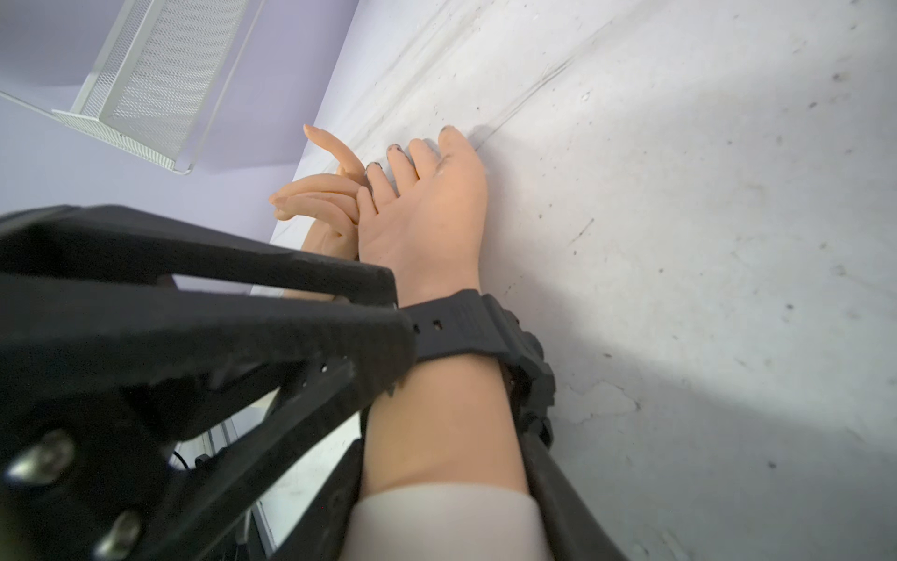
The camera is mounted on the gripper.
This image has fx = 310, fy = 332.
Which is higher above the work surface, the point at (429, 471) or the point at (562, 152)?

the point at (429, 471)

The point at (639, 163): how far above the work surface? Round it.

~0 inches

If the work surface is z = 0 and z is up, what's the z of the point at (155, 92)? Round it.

~6 inches

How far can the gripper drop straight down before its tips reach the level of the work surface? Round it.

~2 inches

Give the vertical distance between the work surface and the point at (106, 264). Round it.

~5 inches

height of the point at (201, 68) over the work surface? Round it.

~6 inches

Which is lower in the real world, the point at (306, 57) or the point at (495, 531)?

the point at (306, 57)

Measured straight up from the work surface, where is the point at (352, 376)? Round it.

~3 inches

